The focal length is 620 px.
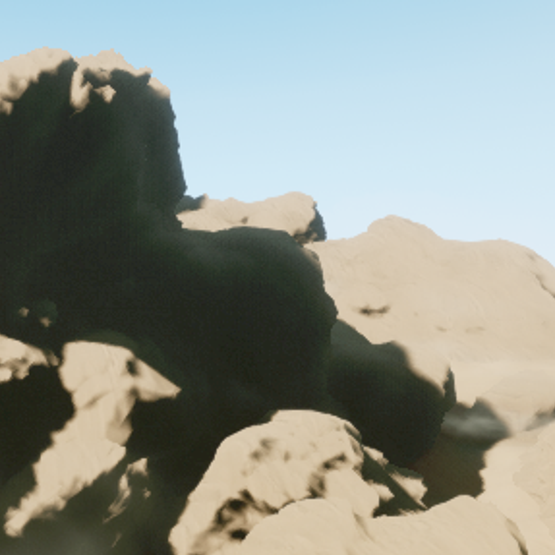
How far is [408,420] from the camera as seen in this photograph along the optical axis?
72569 millimetres

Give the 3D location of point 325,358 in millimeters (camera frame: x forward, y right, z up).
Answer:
(70354, 4731, -8840)

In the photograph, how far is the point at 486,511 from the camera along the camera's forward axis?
109ft

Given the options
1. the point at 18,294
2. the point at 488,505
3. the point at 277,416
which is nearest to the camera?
the point at 488,505

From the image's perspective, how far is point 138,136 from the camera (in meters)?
59.5

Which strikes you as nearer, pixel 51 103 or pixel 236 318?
pixel 51 103

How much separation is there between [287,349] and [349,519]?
33086 millimetres

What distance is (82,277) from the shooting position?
55103 mm

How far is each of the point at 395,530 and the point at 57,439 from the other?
2484 centimetres

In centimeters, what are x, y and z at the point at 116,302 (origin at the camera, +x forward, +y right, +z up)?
(5550, -1497, -229)

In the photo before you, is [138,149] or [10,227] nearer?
[10,227]

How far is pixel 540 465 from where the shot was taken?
61374 mm

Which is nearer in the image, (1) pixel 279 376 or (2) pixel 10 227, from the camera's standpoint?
(2) pixel 10 227

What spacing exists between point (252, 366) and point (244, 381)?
2591mm

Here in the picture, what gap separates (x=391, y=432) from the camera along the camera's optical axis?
235ft

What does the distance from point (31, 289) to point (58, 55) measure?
20.2 m

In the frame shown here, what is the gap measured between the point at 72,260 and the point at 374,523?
35.6 metres

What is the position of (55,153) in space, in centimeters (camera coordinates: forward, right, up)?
(4841, -1839, 1027)

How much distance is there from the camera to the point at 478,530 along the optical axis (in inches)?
1243

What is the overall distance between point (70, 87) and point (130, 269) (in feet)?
62.3

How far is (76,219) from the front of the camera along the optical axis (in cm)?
5441

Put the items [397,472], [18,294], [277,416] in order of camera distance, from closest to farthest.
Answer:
1. [18,294]
2. [277,416]
3. [397,472]

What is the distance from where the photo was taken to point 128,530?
4285cm
